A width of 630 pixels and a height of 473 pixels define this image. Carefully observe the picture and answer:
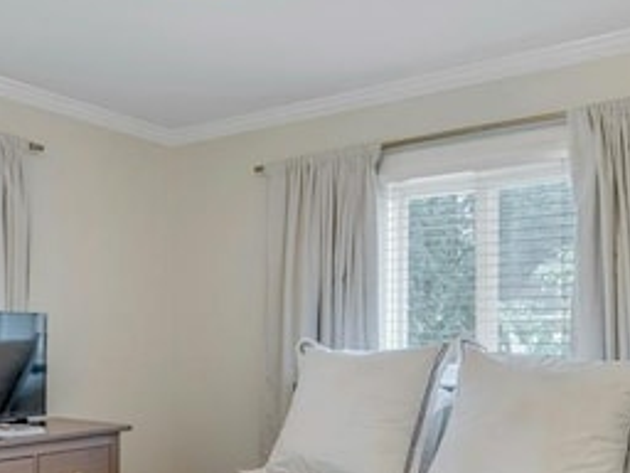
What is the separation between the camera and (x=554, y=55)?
310 centimetres

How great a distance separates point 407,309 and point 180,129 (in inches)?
64.5

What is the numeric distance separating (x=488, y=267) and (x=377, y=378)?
2.54ft

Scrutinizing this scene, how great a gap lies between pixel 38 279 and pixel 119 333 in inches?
21.2

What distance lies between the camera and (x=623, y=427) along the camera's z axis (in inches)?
89.1

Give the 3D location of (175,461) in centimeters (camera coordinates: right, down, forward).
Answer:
(-76, 122, 395)

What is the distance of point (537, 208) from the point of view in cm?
312

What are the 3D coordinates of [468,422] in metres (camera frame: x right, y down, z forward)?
(0.50, 0.62, 2.45)

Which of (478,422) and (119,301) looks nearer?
(478,422)

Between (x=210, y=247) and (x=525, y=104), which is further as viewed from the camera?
(x=210, y=247)

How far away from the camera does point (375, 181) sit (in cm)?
346

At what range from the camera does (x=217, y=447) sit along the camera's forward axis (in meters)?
3.82

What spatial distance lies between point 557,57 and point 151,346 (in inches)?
92.9

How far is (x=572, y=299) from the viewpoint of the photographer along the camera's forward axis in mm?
2934

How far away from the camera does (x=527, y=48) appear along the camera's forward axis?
309 centimetres

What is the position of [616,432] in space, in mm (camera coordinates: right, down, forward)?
(903, 594, 2253)

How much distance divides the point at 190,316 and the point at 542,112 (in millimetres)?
2050

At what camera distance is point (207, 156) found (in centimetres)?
413

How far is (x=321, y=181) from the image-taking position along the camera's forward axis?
11.8 feet

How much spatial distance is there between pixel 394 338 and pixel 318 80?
3.87 feet

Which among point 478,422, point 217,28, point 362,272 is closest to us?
point 478,422

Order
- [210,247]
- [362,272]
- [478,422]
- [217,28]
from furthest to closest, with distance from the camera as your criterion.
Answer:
[210,247] → [362,272] → [217,28] → [478,422]

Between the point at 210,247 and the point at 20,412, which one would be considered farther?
the point at 210,247
